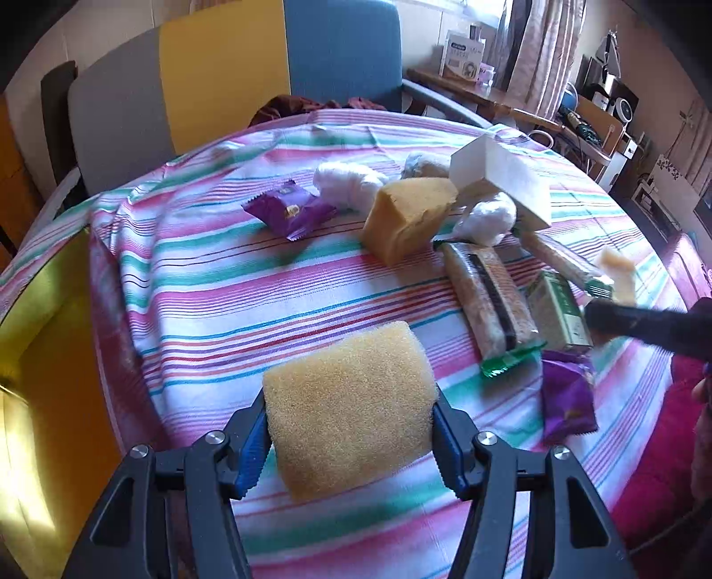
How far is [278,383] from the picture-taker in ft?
0.313

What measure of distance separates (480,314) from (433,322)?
0.107 feet

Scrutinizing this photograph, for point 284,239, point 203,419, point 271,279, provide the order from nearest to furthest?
point 203,419 < point 271,279 < point 284,239

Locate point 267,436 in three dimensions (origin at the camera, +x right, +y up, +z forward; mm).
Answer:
(-31, -47, 92)

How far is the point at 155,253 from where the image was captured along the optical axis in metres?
0.190

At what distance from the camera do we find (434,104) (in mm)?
589

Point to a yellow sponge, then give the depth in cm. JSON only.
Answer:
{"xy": [349, 411], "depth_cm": 9.1}

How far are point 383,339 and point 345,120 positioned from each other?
1.162 feet

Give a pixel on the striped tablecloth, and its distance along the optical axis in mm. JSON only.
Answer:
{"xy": [213, 285], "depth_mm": 182}

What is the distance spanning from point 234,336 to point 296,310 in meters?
0.044

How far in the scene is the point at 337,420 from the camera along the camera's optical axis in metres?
0.089

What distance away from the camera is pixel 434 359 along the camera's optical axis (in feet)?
0.536

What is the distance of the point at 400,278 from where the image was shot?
0.197m

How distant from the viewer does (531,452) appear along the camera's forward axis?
6.7cm

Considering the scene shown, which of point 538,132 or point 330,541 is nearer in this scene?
point 330,541

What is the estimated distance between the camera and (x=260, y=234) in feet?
0.699

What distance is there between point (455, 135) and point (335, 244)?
0.351 metres

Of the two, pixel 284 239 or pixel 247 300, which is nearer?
pixel 247 300

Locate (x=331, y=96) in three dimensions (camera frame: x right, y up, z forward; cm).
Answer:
(-5.8, 65.4, 64.6)
